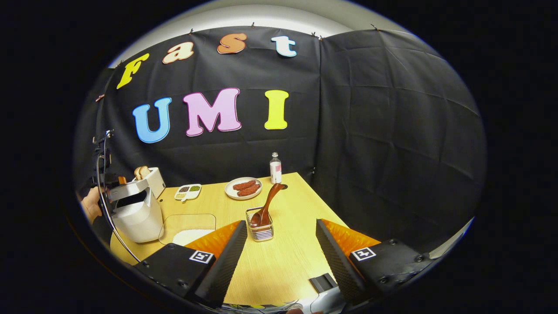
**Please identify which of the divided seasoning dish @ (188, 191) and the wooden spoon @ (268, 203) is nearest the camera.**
wooden spoon

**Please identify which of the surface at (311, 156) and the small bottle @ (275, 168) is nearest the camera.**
small bottle @ (275, 168)

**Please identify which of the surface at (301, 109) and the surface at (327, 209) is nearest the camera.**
surface at (327, 209)

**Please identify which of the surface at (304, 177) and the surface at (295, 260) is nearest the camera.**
surface at (295, 260)

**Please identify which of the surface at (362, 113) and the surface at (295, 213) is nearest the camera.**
surface at (295, 213)

